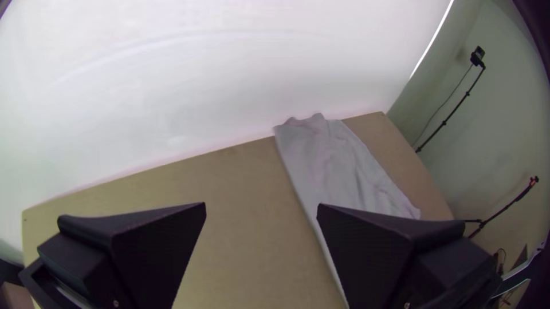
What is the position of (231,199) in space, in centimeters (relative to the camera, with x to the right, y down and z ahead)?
(-5.7, 7.7, 35.1)

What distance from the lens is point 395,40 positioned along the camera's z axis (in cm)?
41.7

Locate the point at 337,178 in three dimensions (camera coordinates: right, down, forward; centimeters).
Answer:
(16.9, 4.9, 42.6)

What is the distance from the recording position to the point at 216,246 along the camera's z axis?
0.295m

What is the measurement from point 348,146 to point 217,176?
344mm

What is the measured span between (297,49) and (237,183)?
0.925 feet

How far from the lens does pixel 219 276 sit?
0.877 feet

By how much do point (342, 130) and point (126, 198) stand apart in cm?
55.3

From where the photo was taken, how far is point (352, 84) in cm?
51.0

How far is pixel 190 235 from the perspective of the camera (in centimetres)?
8.5

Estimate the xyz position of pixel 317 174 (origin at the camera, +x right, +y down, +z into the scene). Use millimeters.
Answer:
(120, 38, 421)

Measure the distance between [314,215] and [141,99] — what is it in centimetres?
36.8

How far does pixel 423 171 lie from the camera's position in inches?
20.47

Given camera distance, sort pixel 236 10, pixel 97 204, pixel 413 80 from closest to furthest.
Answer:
pixel 236 10 → pixel 97 204 → pixel 413 80

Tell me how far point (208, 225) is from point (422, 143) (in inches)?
64.71

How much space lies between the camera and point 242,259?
0.956 ft

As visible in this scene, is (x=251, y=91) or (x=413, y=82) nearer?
(x=251, y=91)

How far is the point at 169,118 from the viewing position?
1.051ft

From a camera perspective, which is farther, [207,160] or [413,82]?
[413,82]

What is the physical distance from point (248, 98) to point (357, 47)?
0.301 metres

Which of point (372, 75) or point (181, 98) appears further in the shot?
point (372, 75)

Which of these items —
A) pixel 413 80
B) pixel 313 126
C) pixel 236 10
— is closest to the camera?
pixel 236 10

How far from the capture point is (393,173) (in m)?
0.479
